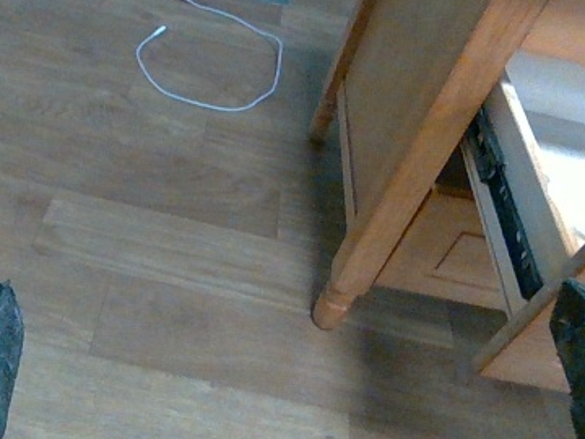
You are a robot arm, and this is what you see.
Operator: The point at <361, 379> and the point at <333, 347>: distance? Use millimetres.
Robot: The distance is about 48 millimetres.
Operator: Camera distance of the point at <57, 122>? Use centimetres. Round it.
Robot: Its depth is about 91 centimetres.
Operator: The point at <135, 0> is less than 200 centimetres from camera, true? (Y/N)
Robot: Y
